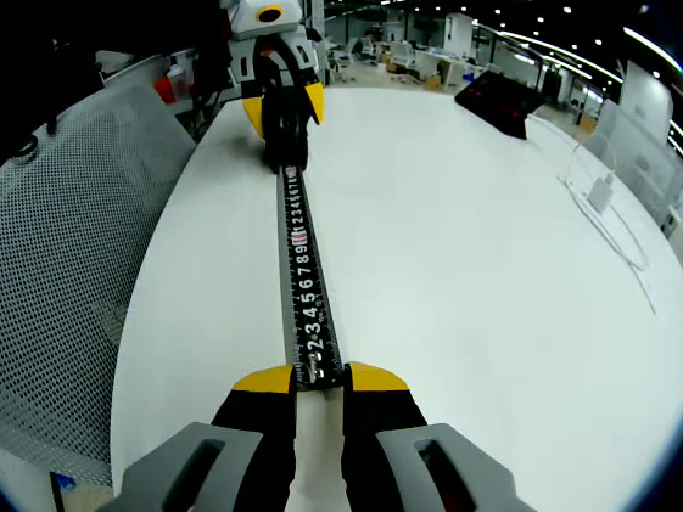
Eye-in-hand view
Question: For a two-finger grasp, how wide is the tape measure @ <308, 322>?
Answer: I'd estimate 2.7 centimeters.

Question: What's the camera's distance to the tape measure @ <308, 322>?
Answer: 14.1 centimeters from the camera.

